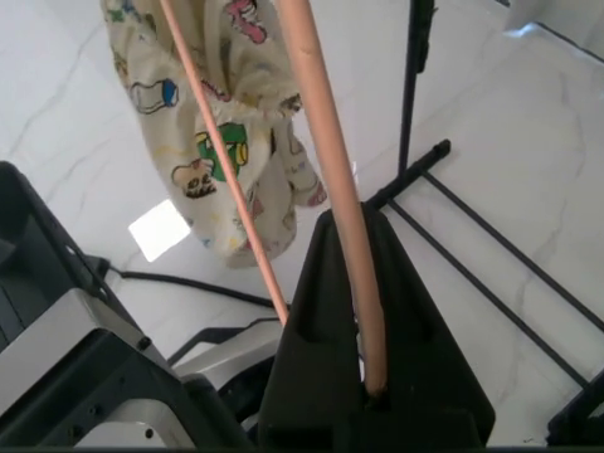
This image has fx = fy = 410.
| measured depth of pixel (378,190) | 1.21 meters. |
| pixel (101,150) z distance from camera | 1.46 meters. |
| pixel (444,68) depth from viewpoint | 1.40 meters. |
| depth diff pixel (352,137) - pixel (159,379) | 0.97 meters. |
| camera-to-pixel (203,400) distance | 0.42 meters. |
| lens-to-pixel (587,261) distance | 1.06 meters. |
